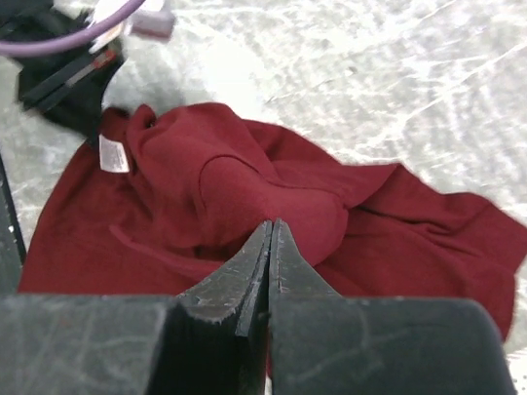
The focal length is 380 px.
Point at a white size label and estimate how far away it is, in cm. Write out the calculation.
Pixel: (114, 161)
Edges: (114, 141), (114, 173)
Apparent size = 173 − 141 = 32 px
True size ≈ 3.3 cm
Depth = focal length × true size / apparent size = 380 × 3.3 / 32 = 39.2 cm
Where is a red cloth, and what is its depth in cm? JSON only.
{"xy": [148, 229], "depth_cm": 39.8}
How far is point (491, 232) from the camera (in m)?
0.449
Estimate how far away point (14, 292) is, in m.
0.392
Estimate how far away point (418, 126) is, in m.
0.476
